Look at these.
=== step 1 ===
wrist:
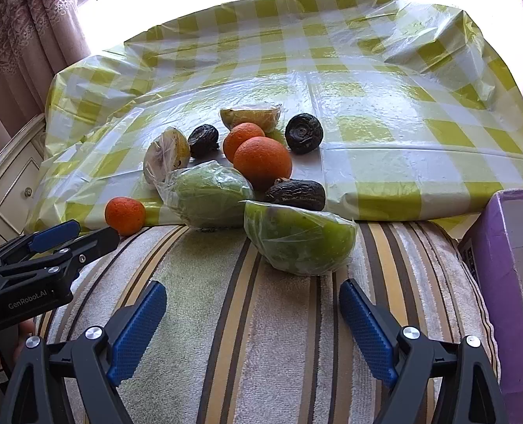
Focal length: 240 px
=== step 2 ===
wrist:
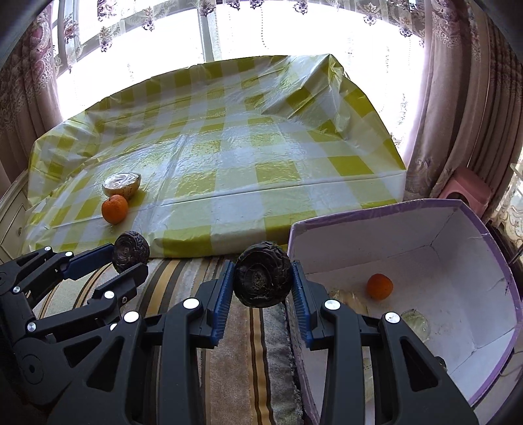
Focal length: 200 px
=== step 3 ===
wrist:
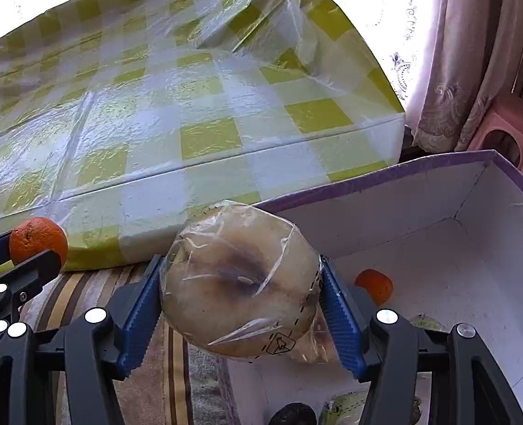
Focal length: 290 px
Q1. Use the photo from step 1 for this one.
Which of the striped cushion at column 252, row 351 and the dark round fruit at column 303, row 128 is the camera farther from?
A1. dark round fruit

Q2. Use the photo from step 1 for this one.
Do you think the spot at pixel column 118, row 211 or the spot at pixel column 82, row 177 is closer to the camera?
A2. spot at pixel column 118, row 211

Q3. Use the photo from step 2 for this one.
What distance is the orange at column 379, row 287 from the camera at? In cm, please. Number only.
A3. 22.2

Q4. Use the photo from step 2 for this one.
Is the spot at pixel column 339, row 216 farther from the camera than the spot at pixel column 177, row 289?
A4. Yes.

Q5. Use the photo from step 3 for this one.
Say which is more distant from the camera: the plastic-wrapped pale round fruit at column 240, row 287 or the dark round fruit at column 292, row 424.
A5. dark round fruit

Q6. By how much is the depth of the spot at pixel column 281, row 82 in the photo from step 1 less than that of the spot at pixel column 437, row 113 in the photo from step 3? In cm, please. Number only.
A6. 56.0

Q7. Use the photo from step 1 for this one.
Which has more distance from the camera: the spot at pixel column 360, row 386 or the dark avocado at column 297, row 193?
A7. dark avocado at column 297, row 193

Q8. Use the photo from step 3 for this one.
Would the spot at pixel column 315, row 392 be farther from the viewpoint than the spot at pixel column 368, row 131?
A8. No.

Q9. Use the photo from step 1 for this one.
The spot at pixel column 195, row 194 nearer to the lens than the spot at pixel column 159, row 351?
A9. No.

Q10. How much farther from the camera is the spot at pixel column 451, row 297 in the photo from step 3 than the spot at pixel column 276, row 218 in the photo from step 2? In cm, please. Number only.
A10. 3.9

